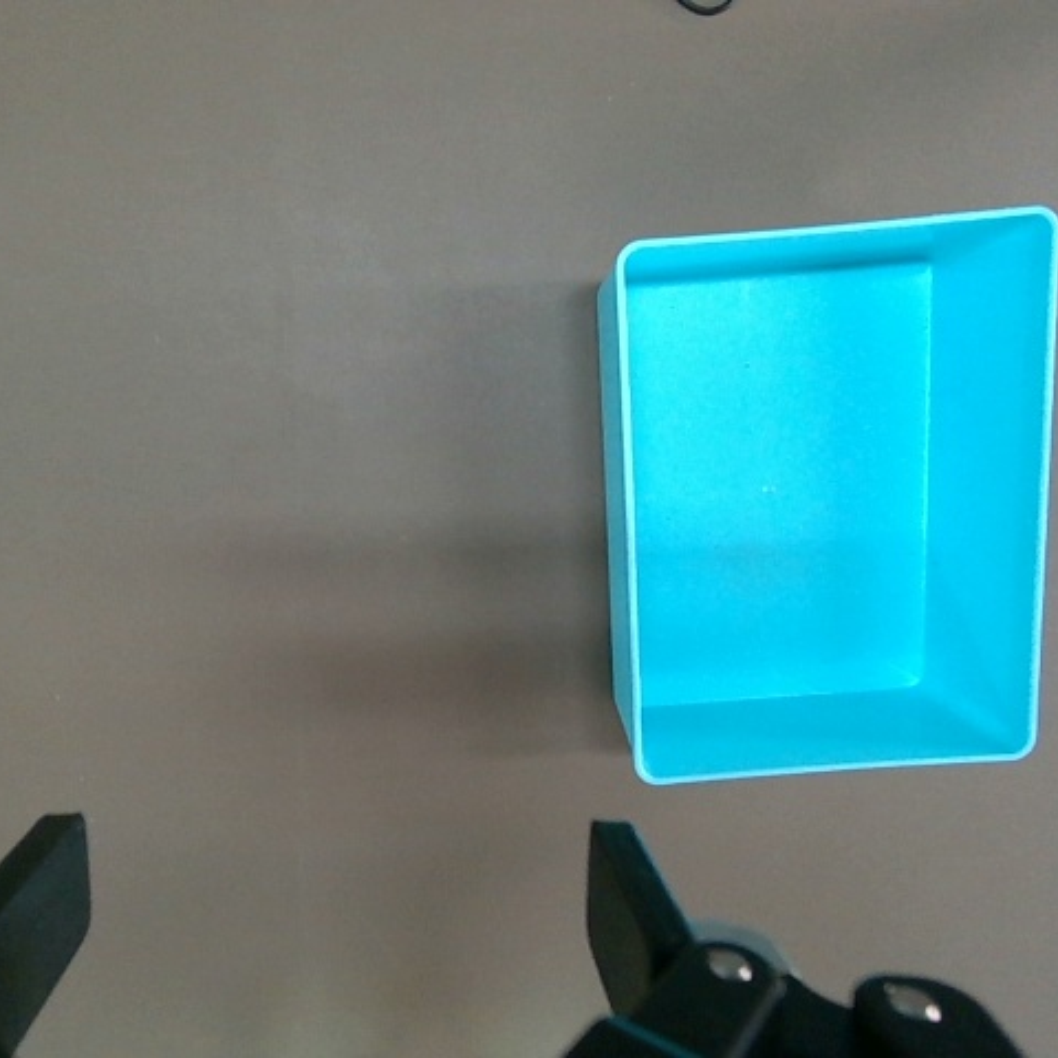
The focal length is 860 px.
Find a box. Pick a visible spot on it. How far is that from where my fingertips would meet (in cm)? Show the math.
Where the fingertips would meet: at (346, 843), depth ≈ 16.4 cm
Box: at (829, 395), depth ≈ 58.5 cm
Ahead = object depth − fingertip depth = 58.5 − 16.4 = 42.1 cm
Right of the fingertips ≈ 30.6 cm
Down from the fingertips ≈ -15.4 cm
Total distance = √(ahead² + right² + down²) = √(42.1² + 30.6² + (-15.4)²) = 54.3 cm
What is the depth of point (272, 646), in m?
0.611
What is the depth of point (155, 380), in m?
0.583
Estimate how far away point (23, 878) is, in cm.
12.7
